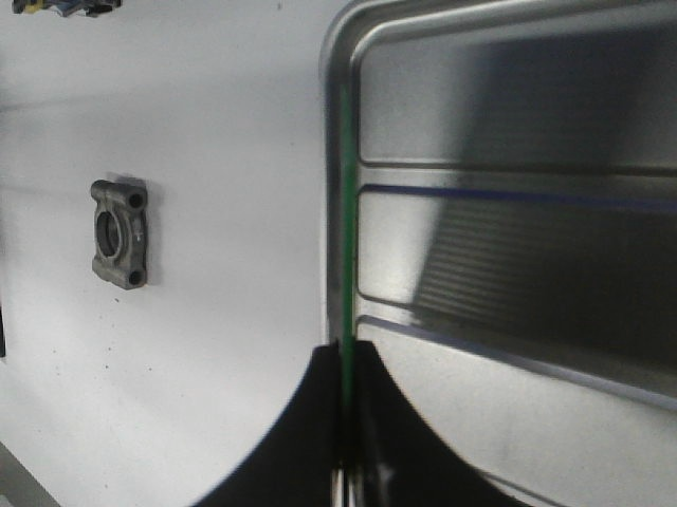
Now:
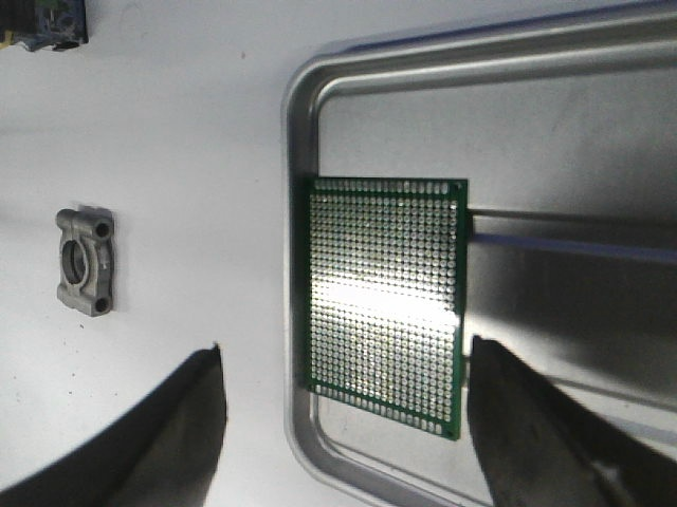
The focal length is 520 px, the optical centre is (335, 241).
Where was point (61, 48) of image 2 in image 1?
[95, 12]
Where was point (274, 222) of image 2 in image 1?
[311, 187]
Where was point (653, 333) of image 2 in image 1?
out of view
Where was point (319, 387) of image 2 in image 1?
hidden
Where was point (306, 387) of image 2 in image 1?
hidden
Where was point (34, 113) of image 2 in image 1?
[69, 83]
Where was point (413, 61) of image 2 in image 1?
out of view
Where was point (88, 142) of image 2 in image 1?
[121, 110]
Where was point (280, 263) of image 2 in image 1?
[317, 232]
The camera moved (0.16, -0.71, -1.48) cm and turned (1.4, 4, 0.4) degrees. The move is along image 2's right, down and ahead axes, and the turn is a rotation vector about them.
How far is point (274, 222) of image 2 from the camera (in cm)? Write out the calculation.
Match in image 1: (311, 187)
Lens distortion: small
With the camera's turn undone = (311, 187) rotated by (-1.4, -4, -0.4) degrees = (274, 200)
Shift in y = 200 - 222 = -22 px
Pixels from centre = 200 - 241 = -41 px
Depth = (focal length * move down - pixels from centre * move ahead) / shift = (520 * (-0.71) - (-41) * (-1.48)) / (-22) = (-369.2 - 60.68) / (-22) = -429.88 / (-22) = 19.5 cm
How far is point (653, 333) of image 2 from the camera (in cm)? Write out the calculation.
Match in image 1: out of view, so can't triangulate
Depth: about 12.5 cm
